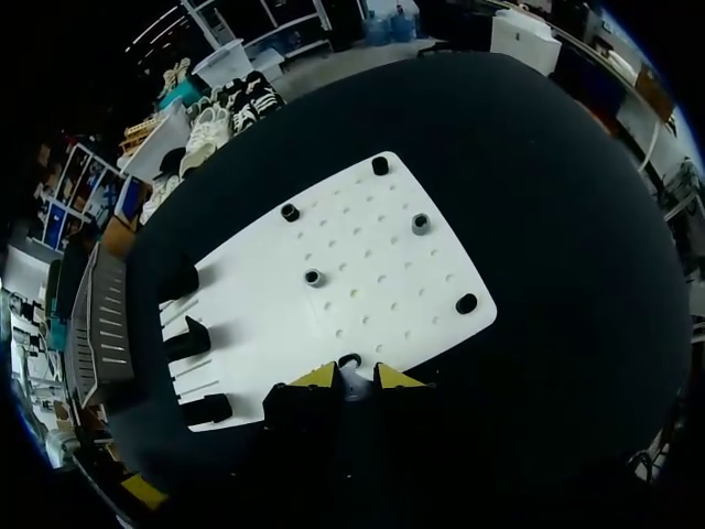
Question: Tell me if the white board @ (362, 254) is beyond 8 cm from the camera. (Y/N)
Answer: Y

Question: The point at (228, 190) and the white board @ (362, 254): distance? [cm]
Answer: 18.4

Question: Camera-to-point at (415, 309) range? [cm]
Answer: 14.3

